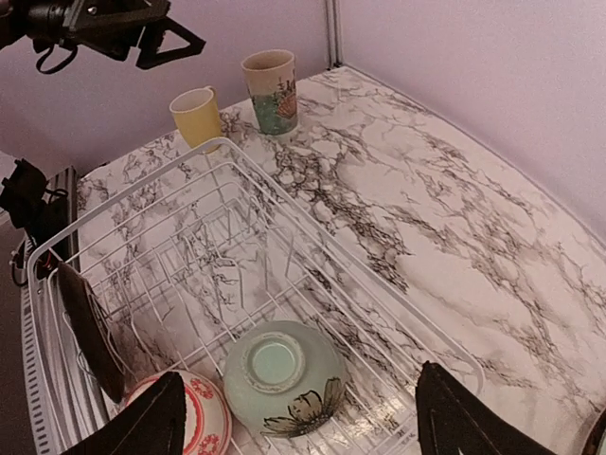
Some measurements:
At what distance from the camera does the surface at column 255, row 410 appear? Give it in meters. Return JSON.
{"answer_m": 0.241}

At which pixel can you see the green bowl, and how far away, in meters? Return JSON.
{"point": [285, 374], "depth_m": 0.241}

